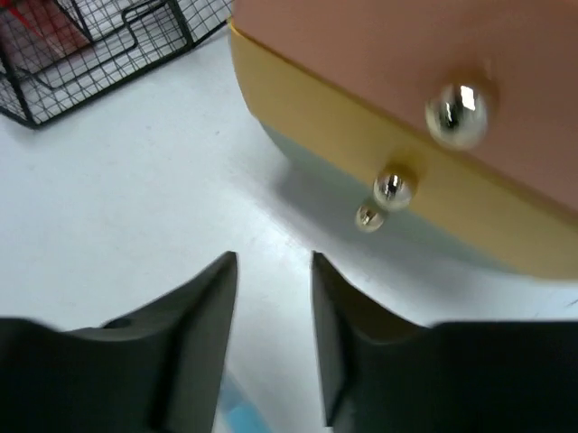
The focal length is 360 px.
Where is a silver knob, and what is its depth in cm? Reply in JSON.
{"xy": [456, 115], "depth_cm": 10.9}
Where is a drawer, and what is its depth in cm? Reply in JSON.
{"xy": [515, 227], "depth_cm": 15.2}
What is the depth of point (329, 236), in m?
0.320
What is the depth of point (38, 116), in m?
0.357
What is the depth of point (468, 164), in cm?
13.6
